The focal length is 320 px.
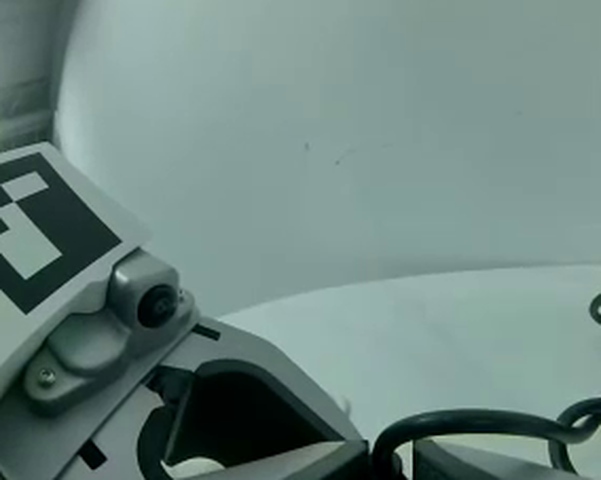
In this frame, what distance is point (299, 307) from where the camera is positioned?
430 mm

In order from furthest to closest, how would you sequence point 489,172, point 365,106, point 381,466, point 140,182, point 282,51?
point 140,182, point 282,51, point 365,106, point 489,172, point 381,466

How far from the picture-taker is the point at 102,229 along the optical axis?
114mm

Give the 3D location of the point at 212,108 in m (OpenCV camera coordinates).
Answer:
(-0.195, -0.282, 0.699)

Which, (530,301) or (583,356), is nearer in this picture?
(583,356)

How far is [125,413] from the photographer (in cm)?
9.7

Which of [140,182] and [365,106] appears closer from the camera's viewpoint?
[365,106]

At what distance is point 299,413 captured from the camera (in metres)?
0.128

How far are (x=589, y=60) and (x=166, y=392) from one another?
1.337ft

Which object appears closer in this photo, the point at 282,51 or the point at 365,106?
the point at 365,106

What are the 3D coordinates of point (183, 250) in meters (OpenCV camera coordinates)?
(-0.346, 0.026, 0.963)

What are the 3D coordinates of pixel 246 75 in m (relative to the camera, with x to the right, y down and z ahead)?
(-0.108, -0.303, 0.586)

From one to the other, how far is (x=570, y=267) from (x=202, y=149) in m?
0.774

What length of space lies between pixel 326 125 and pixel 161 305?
1.403ft

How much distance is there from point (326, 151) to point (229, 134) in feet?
0.894

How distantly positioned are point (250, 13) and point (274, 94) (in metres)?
0.157

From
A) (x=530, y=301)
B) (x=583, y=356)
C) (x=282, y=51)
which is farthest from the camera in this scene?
(x=282, y=51)

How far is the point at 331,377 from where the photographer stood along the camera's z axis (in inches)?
10.01

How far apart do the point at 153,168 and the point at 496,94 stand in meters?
1.011

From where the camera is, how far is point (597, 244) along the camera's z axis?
0.245m

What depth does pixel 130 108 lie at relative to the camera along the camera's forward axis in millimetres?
1084

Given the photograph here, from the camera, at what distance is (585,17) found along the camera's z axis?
201 millimetres

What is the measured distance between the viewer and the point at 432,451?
0.078 metres
